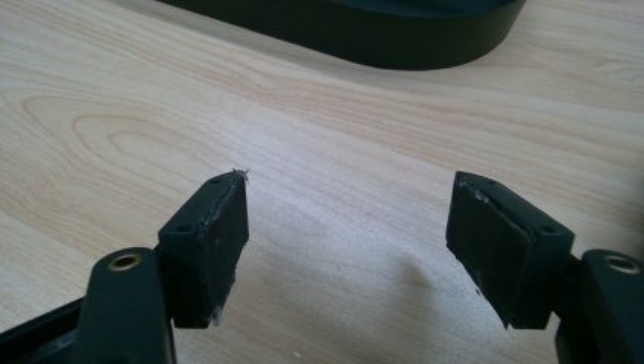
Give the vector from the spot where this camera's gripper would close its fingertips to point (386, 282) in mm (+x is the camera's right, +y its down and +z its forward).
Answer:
(14, 28, 1)

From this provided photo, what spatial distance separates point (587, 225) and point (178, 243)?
0.477 ft

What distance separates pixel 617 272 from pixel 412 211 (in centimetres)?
7.2

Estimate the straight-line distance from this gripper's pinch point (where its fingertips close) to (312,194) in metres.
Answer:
0.022

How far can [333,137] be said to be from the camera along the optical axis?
0.482 feet

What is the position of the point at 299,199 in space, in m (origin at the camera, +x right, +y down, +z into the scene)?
(-0.008, 0.007, 0.130)

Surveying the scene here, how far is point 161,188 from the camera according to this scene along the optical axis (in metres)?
0.131

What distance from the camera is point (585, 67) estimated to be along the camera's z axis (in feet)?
0.582

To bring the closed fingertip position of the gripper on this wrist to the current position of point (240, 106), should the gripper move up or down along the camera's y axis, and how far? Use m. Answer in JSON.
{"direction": "up", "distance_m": 0.042}

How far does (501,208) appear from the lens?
0.244 feet

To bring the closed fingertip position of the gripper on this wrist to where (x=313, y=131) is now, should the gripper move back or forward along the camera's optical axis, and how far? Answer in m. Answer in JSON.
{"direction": "forward", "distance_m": 0.036}

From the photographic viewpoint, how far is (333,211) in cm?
12.7

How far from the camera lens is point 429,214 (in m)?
0.128

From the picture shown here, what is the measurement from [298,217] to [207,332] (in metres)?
0.049

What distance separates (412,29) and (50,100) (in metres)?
0.173

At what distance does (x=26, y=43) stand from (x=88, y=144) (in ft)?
0.294

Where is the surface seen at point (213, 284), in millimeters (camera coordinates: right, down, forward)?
(-23, 22, 70)

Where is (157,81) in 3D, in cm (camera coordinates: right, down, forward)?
(-8.2, -5.0, 16.4)

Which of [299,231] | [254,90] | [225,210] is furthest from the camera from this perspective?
[254,90]

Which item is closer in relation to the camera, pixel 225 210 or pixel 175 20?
pixel 225 210

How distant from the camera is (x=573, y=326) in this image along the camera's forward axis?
6.2cm

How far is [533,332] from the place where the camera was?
0.338 feet

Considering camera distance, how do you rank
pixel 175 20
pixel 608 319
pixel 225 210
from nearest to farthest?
pixel 608 319 → pixel 225 210 → pixel 175 20

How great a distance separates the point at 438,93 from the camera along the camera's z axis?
0.163 meters

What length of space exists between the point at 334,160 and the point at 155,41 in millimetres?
125

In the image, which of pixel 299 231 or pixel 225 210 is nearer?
pixel 225 210

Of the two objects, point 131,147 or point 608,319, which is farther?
point 131,147
